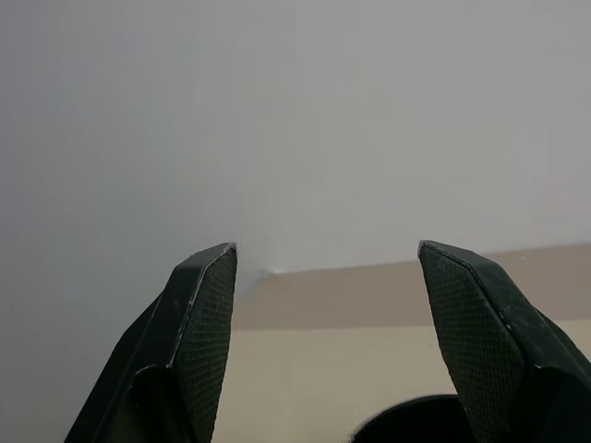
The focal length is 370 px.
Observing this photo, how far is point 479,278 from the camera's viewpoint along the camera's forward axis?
0.234ft

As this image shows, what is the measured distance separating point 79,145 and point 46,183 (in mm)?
114

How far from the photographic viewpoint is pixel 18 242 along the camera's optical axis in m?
0.81

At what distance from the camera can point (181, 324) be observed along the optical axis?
0.203 ft

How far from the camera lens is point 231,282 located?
0.10 metres

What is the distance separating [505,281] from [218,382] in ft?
0.20

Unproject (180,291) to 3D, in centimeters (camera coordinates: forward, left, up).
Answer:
(6.9, 2.2, -1.3)

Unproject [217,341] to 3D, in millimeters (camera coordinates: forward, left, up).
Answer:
(79, 17, -25)

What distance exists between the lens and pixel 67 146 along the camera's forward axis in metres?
0.77

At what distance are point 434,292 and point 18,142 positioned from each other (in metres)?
0.96

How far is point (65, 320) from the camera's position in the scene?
31.91 inches

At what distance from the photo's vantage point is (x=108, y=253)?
0.77 m

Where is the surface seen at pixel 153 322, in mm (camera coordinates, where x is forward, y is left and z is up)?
(63, 25, -17)

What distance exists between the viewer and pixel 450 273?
83 millimetres

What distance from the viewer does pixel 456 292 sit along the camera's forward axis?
3.11 inches
